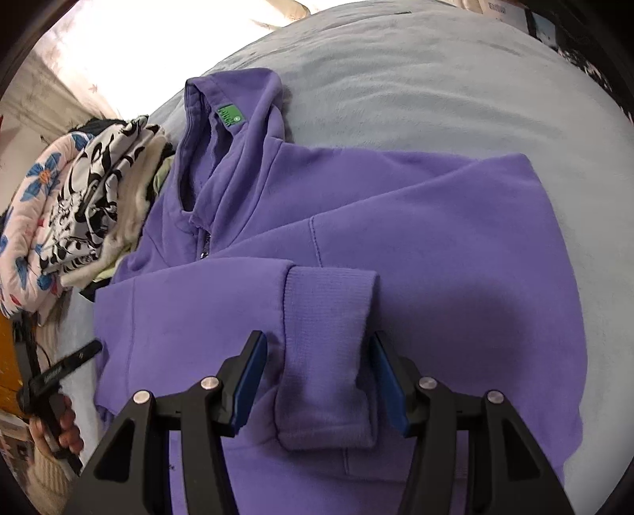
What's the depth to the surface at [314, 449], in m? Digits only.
0.099
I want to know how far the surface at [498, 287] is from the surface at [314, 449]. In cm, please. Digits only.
12.4
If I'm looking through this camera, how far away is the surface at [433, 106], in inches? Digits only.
6.7
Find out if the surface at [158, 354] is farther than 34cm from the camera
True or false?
False.
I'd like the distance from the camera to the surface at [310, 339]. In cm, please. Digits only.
11.5
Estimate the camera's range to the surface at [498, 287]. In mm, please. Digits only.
98
